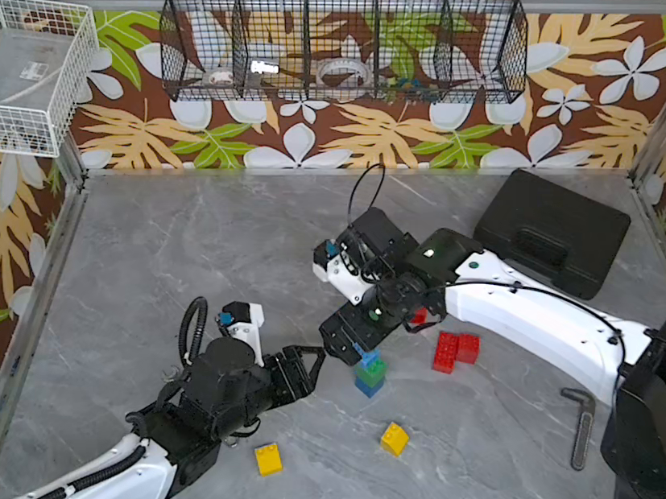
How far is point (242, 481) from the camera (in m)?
0.850
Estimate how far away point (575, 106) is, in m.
1.146
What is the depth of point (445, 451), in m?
0.877
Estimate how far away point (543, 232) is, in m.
1.061
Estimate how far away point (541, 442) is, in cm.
88.5
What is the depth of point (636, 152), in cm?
124.2
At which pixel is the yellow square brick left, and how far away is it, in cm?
(269, 457), 84.7 cm
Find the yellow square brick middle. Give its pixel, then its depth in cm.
(395, 439), 86.6 cm
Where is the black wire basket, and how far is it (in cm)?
(272, 37), 101.0 cm
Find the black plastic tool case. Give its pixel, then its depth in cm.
(571, 236), 107.3 cm
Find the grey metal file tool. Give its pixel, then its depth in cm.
(585, 415), 90.1 cm
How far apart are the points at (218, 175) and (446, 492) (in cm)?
75.7
